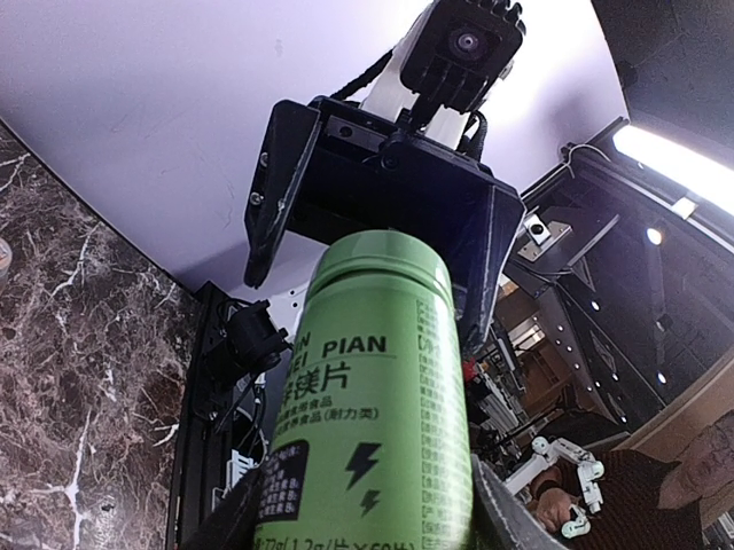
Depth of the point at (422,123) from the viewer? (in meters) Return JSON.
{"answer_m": 0.178}

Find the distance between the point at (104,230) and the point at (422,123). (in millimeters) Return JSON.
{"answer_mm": 569}

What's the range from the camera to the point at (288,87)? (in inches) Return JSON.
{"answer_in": 22.5}

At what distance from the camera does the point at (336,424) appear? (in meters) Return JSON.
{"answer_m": 0.073}

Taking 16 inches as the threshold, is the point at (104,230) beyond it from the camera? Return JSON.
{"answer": true}

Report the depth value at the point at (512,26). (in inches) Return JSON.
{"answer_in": 4.5}

